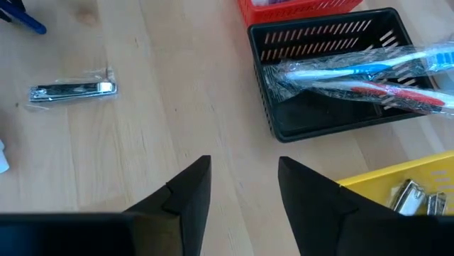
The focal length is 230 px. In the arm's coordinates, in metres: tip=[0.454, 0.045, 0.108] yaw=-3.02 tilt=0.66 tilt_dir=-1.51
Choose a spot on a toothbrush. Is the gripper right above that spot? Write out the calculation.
Toothbrush: at (438, 56)
Going straight down, the gripper lands at: (230, 182)
Gap right in the image ≈ 0.180 m
Gap up in the image ≈ 0.106 m
Image right, in the arm's axes = (cos(yaw), sin(yaw)) = (cos(-3.02), sin(-3.02)) = (-0.993, -0.121)
Image up, in the arm's axes = (-sin(yaw), cos(yaw)) = (0.121, -0.993)
Move = gap right × image right + gap up × image up = 0.180 × (-0.993, -0.121) + 0.106 × (0.121, -0.993) = (-0.166, -0.127) m
New position = tip + move = (0.454, 0.045) + (-0.166, -0.127) = (0.288, -0.082) m
Distance to move = √((-0.166)² + (-0.127)²) = 0.209 m
Lined up (within 0.02 m)? 0.209 ≥ 0.02, so no
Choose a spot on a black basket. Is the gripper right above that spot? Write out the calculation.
Black basket: at (314, 114)
Going straight down, the gripper lands at: (230, 182)
Gap right in the image ≈ 0.090 m
Gap up in the image ≈ 0.072 m
Image right, in the arm's axes = (cos(yaw), sin(yaw)) = (cos(-3.02), sin(-3.02)) = (-0.993, -0.121)
Image up, in the arm's axes = (-sin(yaw), cos(yaw)) = (0.121, -0.993)
Move = gap right × image right + gap up × image up = 0.090 × (-0.993, -0.121) + 0.072 × (0.121, -0.993) = (-0.081, -0.082) m
New position = tip + move = (0.454, 0.045) + (-0.081, -0.082) = (0.373, -0.037) m
Distance to move = √((-0.081)² + (-0.082)²) = 0.115 m
Lined up (within 0.02 m)? 0.115 ≥ 0.02, so no
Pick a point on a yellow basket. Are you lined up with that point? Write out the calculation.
Yellow basket: at (429, 171)
Going straight down, the gripper lands at: (230, 182)
Gap right in the image ≈ 0.199 m
Gap up in the image ≈ 0.012 m
Image right, in the arm's axes = (cos(yaw), sin(yaw)) = (cos(-3.02), sin(-3.02)) = (-0.993, -0.121)
Image up, in the arm's axes = (-sin(yaw), cos(yaw)) = (0.121, -0.993)
Move = gap right × image right + gap up × image up = 0.199 × (-0.993, -0.121) + 0.012 × (0.121, -0.993) = (-0.196, -0.036) m
New position = tip + move = (0.454, 0.045) + (-0.196, -0.036) = (0.258, 0.009) m
Distance to move = √((-0.196)² + (-0.036)²) = 0.199 m
Lined up (within 0.02 m)? 0.199 ≥ 0.02, so no
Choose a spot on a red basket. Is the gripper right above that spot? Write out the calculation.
Red basket: at (254, 13)
Going straight down, the gripper lands at: (230, 182)
Gap right in the image ≈ 0.019 m
Gap up in the image ≈ 0.157 m
Image right, in the arm's axes = (cos(yaw), sin(yaw)) = (cos(-3.02), sin(-3.02)) = (-0.993, -0.121)
Image up, in the arm's axes = (-sin(yaw), cos(yaw)) = (0.121, -0.993)
Move = gap right × image right + gap up × image up = 0.019 × (-0.993, -0.121) + 0.157 × (0.121, -0.993) = (0.000, -0.158) m
New position = tip + move = (0.454, 0.045) + (0.000, -0.158) = (0.454, -0.113) m
Distance to move = √(0.000² + (-0.158)²) = 0.158 m
Lined up (within 0.02 m)? 0.158 ≥ 0.02, so no
